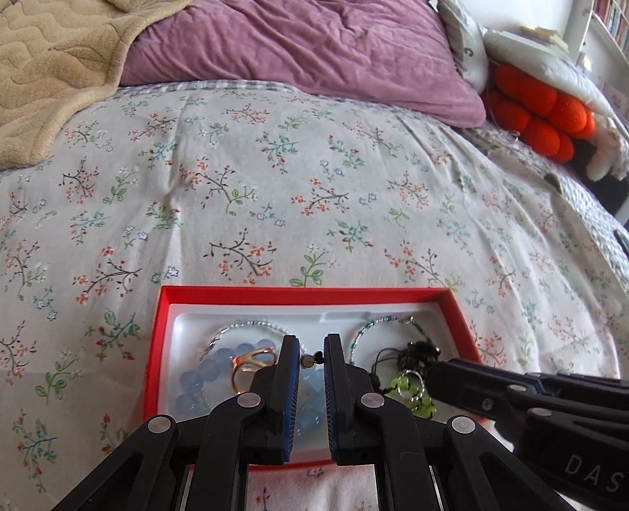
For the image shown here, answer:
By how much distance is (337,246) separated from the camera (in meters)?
0.254

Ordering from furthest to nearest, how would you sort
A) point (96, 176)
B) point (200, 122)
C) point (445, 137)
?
point (445, 137) → point (200, 122) → point (96, 176)

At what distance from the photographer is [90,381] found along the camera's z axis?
0.433 feet

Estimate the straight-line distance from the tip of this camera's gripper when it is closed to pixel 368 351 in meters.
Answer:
0.049

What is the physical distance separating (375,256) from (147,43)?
558mm

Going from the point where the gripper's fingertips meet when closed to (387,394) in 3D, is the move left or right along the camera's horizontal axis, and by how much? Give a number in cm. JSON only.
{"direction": "right", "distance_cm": 3.9}

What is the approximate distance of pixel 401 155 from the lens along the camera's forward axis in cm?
34.8

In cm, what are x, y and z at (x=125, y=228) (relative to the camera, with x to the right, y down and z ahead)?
(-16.8, -3.2, 21.6)

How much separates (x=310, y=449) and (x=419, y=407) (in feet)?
0.215

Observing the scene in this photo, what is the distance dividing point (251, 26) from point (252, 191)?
0.405 metres

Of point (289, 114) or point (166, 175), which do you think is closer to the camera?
point (166, 175)

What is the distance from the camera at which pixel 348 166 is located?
0.321 m

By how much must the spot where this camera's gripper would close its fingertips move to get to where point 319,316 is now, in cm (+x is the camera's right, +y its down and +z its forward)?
(0.3, -0.5, 3.7)

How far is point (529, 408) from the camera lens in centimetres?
7.1

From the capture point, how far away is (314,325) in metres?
0.166

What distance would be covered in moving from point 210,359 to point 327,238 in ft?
0.515

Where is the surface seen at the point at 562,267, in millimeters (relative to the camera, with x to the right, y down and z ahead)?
(364, 4, 309)

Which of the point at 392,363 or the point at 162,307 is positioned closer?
the point at 162,307

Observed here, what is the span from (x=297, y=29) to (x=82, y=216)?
0.497 m

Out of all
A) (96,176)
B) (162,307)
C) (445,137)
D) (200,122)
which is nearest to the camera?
(162,307)

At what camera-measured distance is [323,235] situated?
0.259 metres

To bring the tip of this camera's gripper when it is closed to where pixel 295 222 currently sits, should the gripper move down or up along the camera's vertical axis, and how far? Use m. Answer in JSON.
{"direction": "up", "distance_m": 0.073}

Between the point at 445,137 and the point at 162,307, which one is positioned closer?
the point at 162,307

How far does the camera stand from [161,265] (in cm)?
20.2

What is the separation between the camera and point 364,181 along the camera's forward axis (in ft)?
1.038

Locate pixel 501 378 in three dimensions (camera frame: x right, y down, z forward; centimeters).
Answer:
(7.8, 4.8, 9.6)

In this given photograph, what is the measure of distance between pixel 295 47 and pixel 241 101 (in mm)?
219
